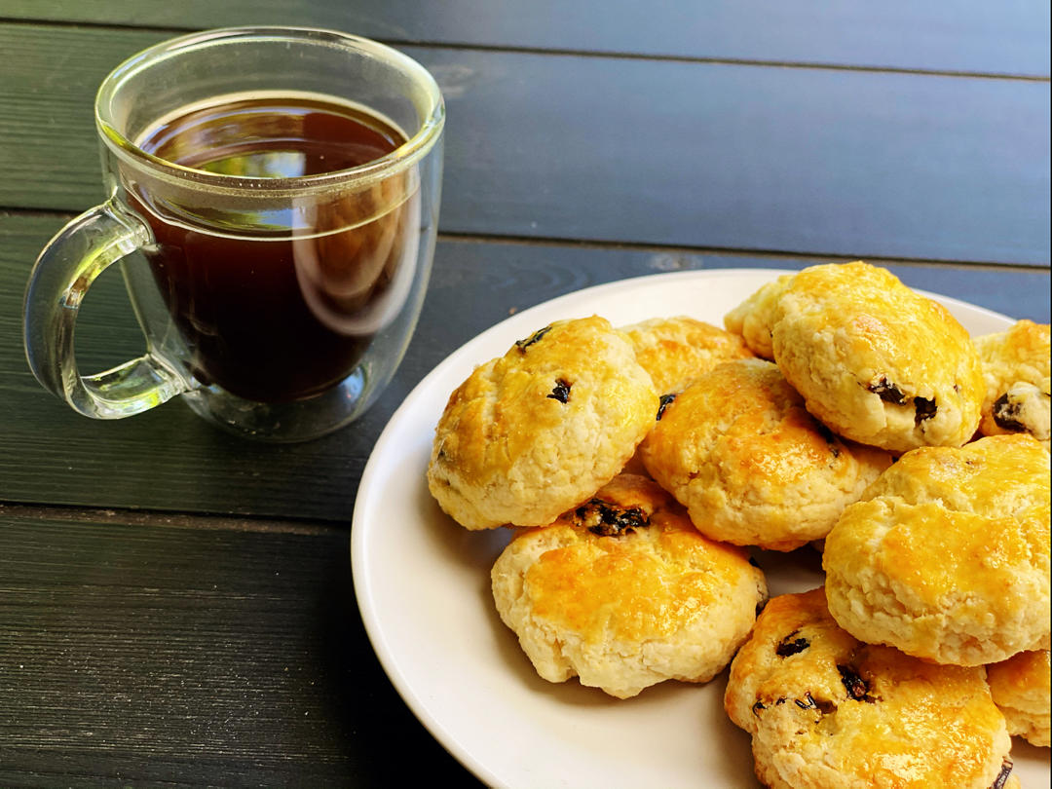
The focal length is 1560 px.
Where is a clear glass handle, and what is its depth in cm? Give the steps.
Pixel: (62, 312)
Edge pixels: (73, 221), (106, 417)
Apparent span = √((106 − 73)² + (417 − 221)²) = 199 px
Actual span ≈ 4.8 cm
Distance = focal length × actual span ÷ apparent span = 1560 × 4.8 ÷ 199 = 37.6 cm
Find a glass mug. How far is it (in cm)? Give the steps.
Pixel: (253, 229)
Edge pixels: (124, 416), (377, 43)
Apparent span = √((377 − 124)² + (416 − 43)²) = 451 px
Actual span ≈ 11.6 cm
Distance = focal length × actual span ÷ apparent span = 1560 × 11.6 ÷ 451 = 40.1 cm
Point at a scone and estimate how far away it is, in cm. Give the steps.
Pixel: (626, 592)
Edge pixels: (494, 583), (765, 599)
Apparent span = √((765 − 494)² + (599 − 583)²) = 271 px
Actual span ≈ 6.0 cm
Distance = focal length × actual span ÷ apparent span = 1560 × 6.0 ÷ 271 = 34.5 cm
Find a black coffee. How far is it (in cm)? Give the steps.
Pixel: (280, 275)
Edge pixels: (272, 401), (290, 95)
Apparent span = √((290 − 272)² + (401 − 95)²) = 307 px
Actual span ≈ 7.8 cm
Distance = focal length × actual span ÷ apparent span = 1560 × 7.8 ÷ 307 = 39.6 cm
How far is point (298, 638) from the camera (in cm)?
37.4
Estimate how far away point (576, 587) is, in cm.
34.4
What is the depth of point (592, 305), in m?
0.423
